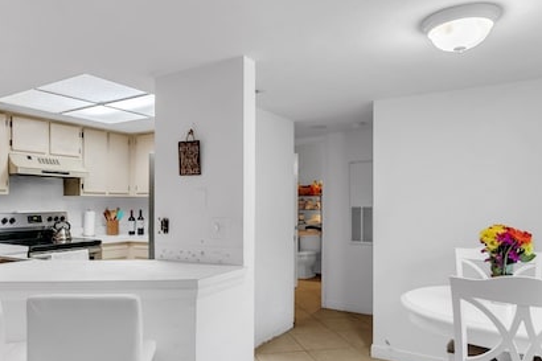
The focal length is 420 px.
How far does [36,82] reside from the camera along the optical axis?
2.99 meters

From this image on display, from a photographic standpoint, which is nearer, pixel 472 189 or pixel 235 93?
pixel 235 93

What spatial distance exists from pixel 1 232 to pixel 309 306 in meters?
3.77

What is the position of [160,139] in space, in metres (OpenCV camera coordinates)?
(-0.76, -0.28, 2.88)

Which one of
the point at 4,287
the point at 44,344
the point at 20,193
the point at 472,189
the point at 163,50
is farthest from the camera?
the point at 20,193

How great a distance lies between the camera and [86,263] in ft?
8.56

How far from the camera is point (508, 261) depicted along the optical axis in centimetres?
234

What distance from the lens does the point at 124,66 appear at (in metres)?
2.72

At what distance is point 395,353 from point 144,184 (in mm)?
3311

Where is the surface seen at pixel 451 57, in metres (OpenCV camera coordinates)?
(1.09, -0.75, 2.80)

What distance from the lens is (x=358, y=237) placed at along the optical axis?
17.2 ft

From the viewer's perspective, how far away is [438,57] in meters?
2.78

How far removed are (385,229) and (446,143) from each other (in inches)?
33.1

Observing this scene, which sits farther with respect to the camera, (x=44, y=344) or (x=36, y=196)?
(x=36, y=196)

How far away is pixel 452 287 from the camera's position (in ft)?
6.04

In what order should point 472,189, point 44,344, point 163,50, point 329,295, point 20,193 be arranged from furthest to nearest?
point 329,295, point 20,193, point 472,189, point 163,50, point 44,344

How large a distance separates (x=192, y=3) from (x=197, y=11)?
0.25 feet

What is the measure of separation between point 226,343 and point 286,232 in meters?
2.17

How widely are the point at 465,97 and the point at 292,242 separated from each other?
211 centimetres

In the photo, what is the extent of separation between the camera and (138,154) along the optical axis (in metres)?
5.12

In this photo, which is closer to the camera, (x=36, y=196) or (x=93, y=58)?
(x=93, y=58)

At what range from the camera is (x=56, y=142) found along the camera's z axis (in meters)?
4.27

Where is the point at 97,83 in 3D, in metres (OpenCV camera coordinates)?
(-1.31, -0.72, 3.13)
